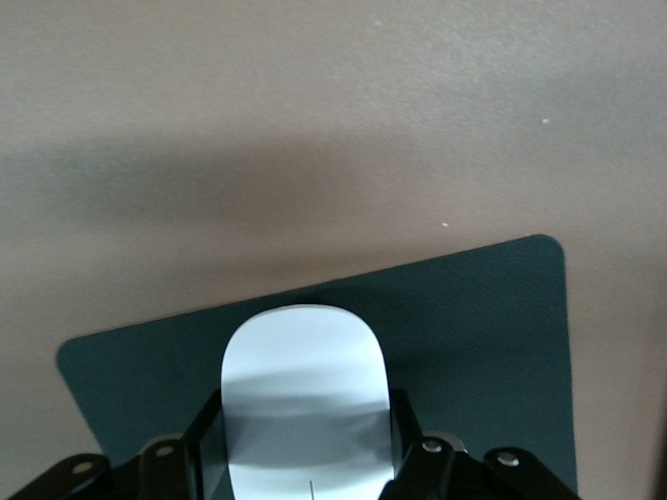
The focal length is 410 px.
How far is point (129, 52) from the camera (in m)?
0.133
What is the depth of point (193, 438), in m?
0.122
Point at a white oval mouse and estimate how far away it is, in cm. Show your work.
Pixel: (304, 385)
Edges: (223, 409), (387, 399)
Span in the image = sqrt((387 - 223)^2 + (409 - 399)^2) = 164 px
Actual span ≈ 5.8 cm
Depth = focal length * actual span / span in the image = 410 * 5.8 / 164 = 14.5 cm
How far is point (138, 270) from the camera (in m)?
0.156
